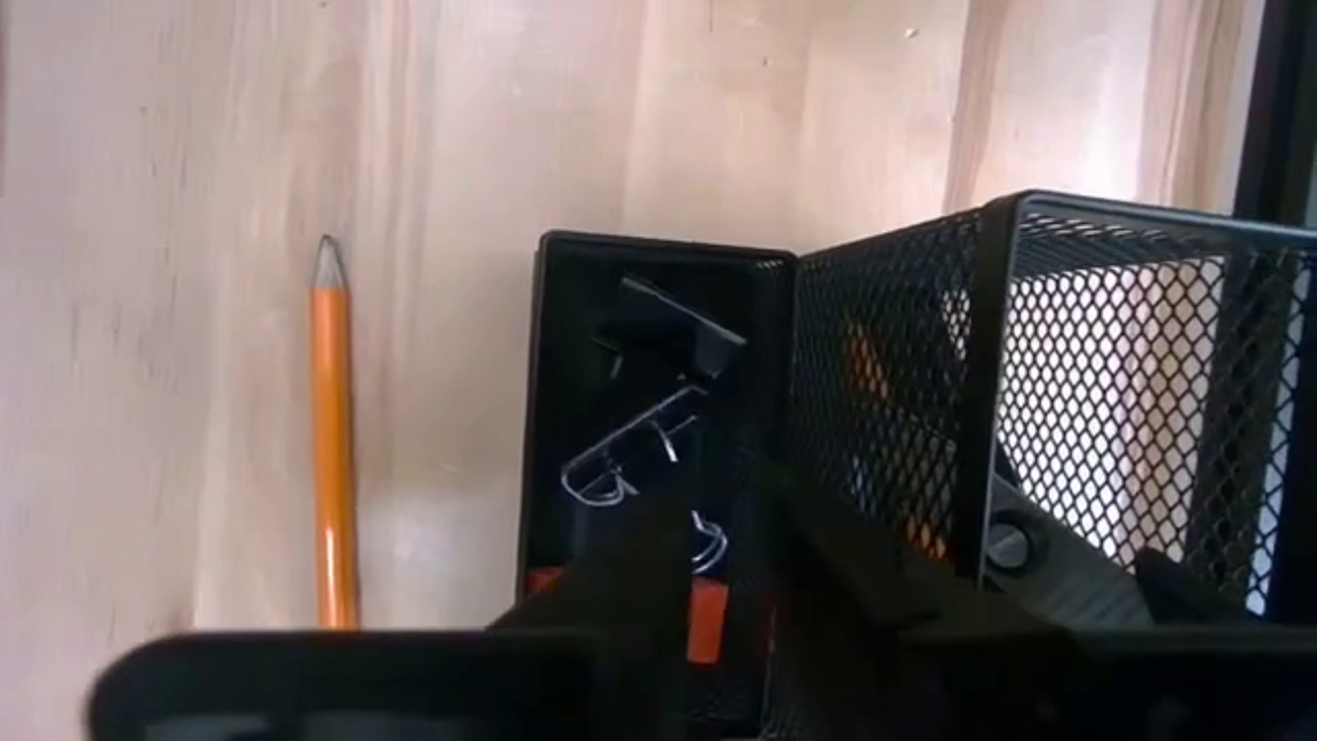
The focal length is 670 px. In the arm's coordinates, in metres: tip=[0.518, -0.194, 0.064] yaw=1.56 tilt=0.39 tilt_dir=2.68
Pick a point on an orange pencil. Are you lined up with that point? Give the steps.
Orange pencil: pixel (332, 359)
Going straight down, the gripper lands at: (675, 444)
Error right in the picture ≈ -0.079 m
Error up in the picture ≈ 0.021 m
Picture right, in the arm's axes = (cos(yaw), sin(yaw)) = (cos(1.56), sin(1.56)) = (0.011, 1.000)
Picture up, in the arm's axes = (-sin(yaw), cos(yaw)) = (-1.000, 0.011)
Move = error right * picture right + error up * picture up = -0.079 * (0.011, 1.000) + 0.021 * (-1.000, 0.011) = (-0.022, -0.079) m
Target = tip + move = (0.518, -0.194) + (-0.022, -0.079) = (0.496, -0.273) m
Distance to move = sqrt((-0.022)^2 + (-0.079)^2) = 0.082 m
Lined up (within 0.02 m)? 0.082 >= 0.02, so no
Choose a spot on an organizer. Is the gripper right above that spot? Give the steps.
Organizer: pixel (980, 377)
Going straight down, the gripper lands at: (675, 444)
Error right in the picture ≈ 0.023 m
Error up in the picture ≈ 0.018 m
Picture right, in the arm's axes = (cos(yaw), sin(yaw)) = (cos(1.56), sin(1.56)) = (0.011, 1.000)
Picture up, in the arm's axes = (-sin(yaw), cos(yaw)) = (-1.000, 0.011)
Move = error right * picture right + error up * picture up = 0.023 * (0.011, 1.000) + 0.018 * (-1.000, 0.011) = (-0.018, 0.023) m
Target = tip + move = (0.518, -0.194) + (-0.018, 0.023) = (0.500, -0.171) m
Distance to move = sqrt((-0.018)^2 + 0.023^2) = 0.029 m
Lined up (within 0.02 m)? 0.029 >= 0.02, so no
